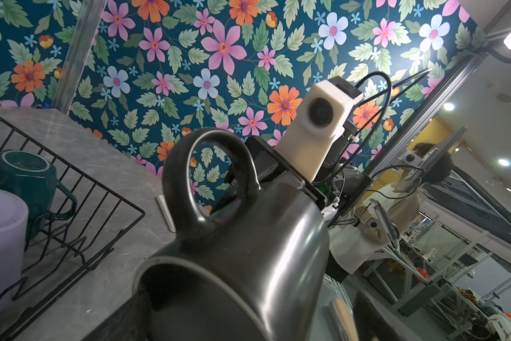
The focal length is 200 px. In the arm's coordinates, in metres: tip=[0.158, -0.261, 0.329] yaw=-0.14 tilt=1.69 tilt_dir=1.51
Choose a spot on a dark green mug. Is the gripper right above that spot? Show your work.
Dark green mug: at (19, 172)
Going straight down, the gripper lands at: (251, 304)
Offset right in the image ≈ -0.261 m
Offset up in the image ≈ 0.190 m
Image right, in the arm's axes = (cos(yaw), sin(yaw)) = (cos(-0.14), sin(-0.14)) = (0.990, -0.140)
Image up, in the arm's axes = (-sin(yaw), cos(yaw)) = (0.140, 0.990)
Move = offset right * image right + offset up * image up = -0.261 * (0.990, -0.140) + 0.190 * (0.140, 0.990) = (-0.232, 0.225) m
Target = tip + move = (0.158, -0.261) + (-0.232, 0.225) = (-0.074, -0.036) m
Length of the move = sqrt((-0.232)^2 + 0.225^2) = 0.323 m
Lined up (within 0.02 m)? 0.323 >= 0.02, so no
